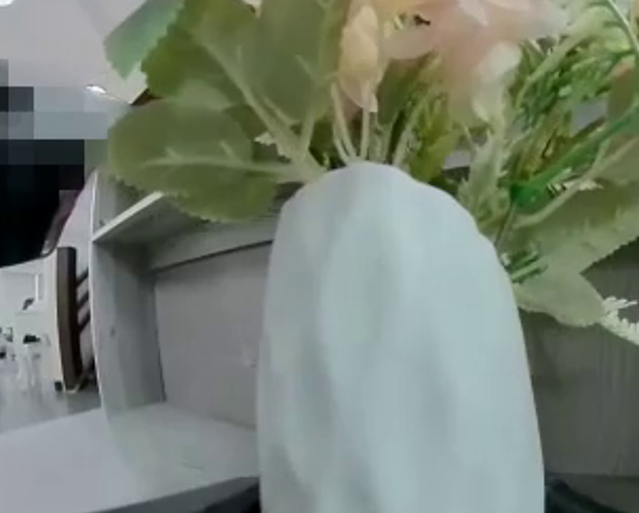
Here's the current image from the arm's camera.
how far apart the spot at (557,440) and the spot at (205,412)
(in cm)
~55.7cm

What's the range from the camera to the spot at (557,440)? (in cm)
~21.3cm

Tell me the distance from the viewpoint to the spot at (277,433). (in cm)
~6.1cm

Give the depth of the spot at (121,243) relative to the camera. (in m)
~0.636m

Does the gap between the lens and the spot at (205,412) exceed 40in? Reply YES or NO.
NO

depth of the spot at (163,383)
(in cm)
~64.2cm

